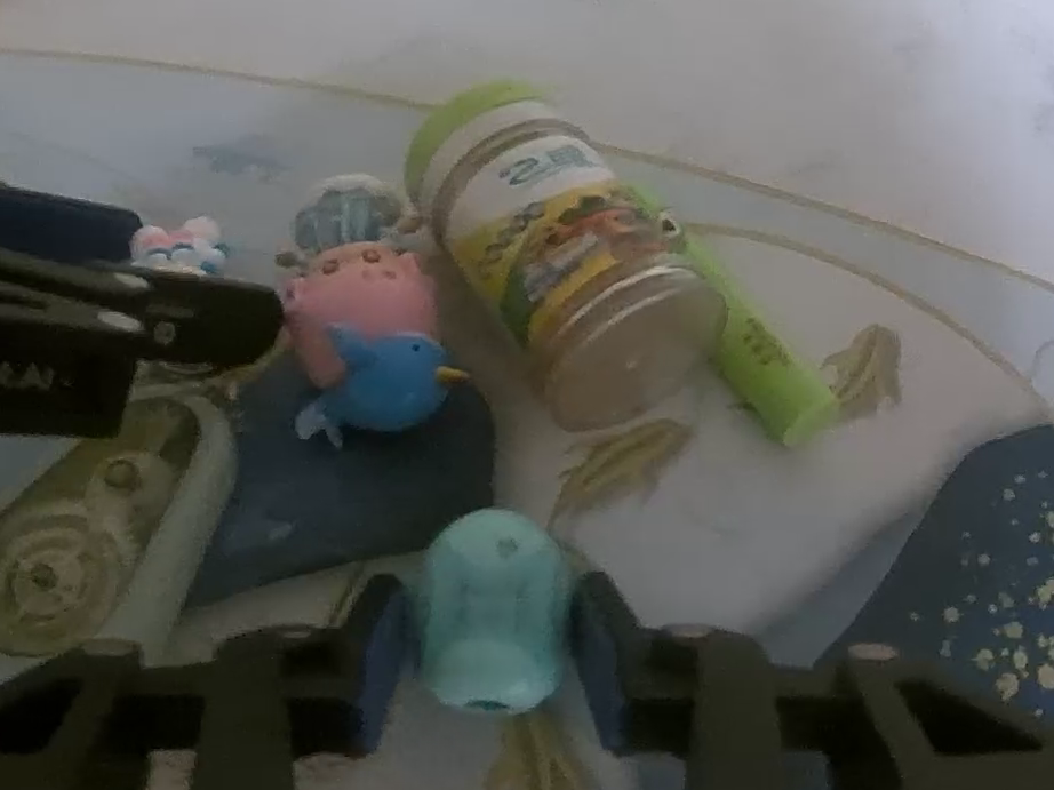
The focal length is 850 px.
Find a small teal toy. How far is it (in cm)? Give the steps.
Position in the image: (496, 583)
Edge pixels: (483, 712), (501, 510)
Apparent span = √((501 − 483)² + (712 − 510)²) = 203 px
Real span ≈ 3.4 cm
Depth = focal length × real span / apparent span = 850 × 3.4 / 203 = 14.2 cm
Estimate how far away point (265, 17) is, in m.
0.302
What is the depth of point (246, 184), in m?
0.246
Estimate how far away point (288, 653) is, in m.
0.095
